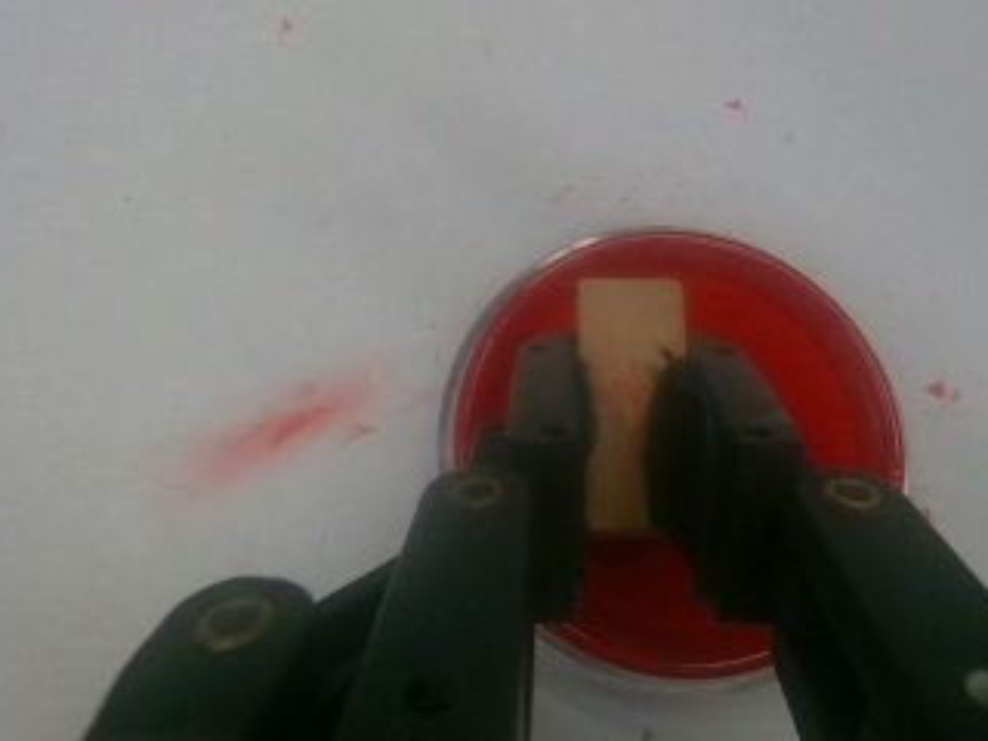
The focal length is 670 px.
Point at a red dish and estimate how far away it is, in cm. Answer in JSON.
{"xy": [819, 372], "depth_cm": 11.7}
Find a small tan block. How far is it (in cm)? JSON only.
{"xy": [628, 331], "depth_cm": 9.3}
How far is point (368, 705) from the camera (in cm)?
4.9
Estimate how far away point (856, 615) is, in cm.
5.7
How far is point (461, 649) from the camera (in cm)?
5.3
